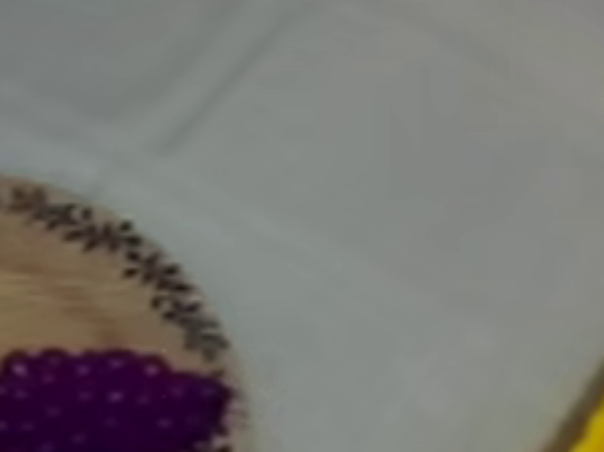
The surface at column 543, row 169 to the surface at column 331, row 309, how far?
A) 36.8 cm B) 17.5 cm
B
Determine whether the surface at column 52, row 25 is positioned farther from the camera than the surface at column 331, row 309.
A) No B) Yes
B
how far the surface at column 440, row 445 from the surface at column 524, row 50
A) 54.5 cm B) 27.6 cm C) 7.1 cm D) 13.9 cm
B
